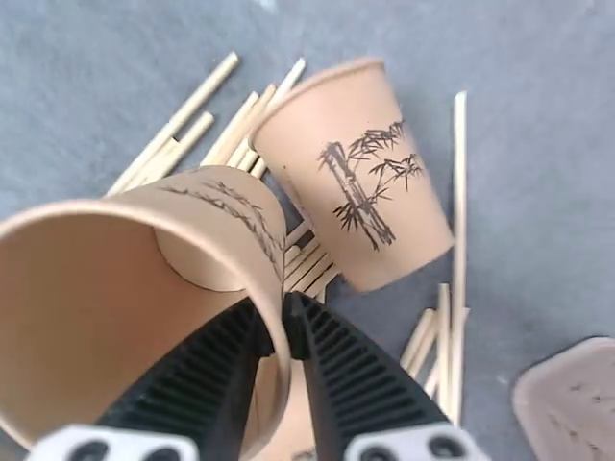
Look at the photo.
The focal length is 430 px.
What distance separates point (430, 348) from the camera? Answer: Approx. 25.0cm.
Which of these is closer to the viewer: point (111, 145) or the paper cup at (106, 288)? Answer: The paper cup at (106, 288).
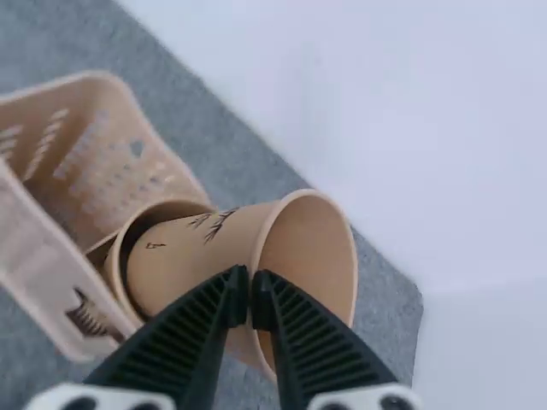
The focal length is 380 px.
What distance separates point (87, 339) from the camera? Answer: Approx. 24.3cm.
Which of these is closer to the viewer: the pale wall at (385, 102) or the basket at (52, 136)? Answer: The basket.
